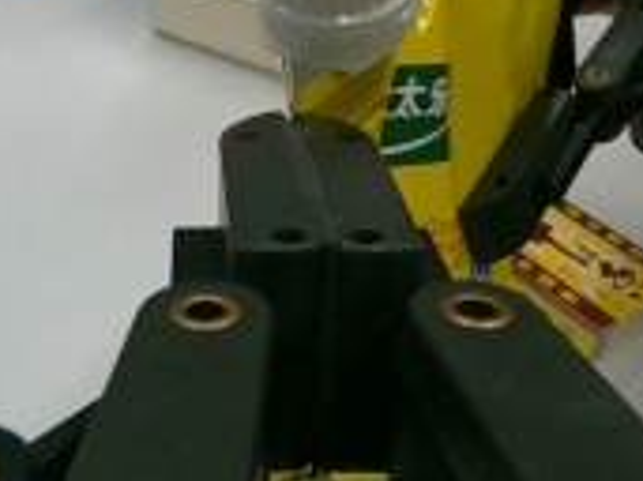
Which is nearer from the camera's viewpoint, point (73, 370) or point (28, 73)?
point (73, 370)

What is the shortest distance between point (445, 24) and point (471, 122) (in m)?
0.030

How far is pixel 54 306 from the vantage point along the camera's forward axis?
33.5 centimetres

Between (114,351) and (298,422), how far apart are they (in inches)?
9.58

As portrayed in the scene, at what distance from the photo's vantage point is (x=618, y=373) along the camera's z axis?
0.344 meters

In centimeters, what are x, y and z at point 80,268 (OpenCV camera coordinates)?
(-10.7, 1.2, 35.3)

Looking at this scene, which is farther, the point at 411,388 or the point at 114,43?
the point at 114,43

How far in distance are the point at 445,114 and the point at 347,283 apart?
0.079 metres

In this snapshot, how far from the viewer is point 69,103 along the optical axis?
45.5cm

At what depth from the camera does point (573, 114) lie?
0.201 meters

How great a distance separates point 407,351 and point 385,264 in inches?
0.43

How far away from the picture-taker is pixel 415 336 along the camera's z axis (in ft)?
0.252

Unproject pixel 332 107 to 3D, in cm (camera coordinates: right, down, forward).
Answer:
(0.1, -2.2, 13.5)

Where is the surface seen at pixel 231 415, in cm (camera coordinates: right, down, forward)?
(-0.7, 1.4, 6.4)

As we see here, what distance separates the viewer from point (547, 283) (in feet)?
1.131

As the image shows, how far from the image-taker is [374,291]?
0.087 meters

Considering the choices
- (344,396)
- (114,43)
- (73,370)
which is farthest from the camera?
(114,43)

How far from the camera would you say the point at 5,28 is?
20.46 inches

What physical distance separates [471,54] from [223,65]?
0.352m

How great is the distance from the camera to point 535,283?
13.58 inches

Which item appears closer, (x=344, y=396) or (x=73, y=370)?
(x=344, y=396)

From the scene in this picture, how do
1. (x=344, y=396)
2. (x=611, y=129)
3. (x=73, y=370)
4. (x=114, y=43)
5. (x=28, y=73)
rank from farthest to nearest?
(x=114, y=43)
(x=28, y=73)
(x=73, y=370)
(x=611, y=129)
(x=344, y=396)
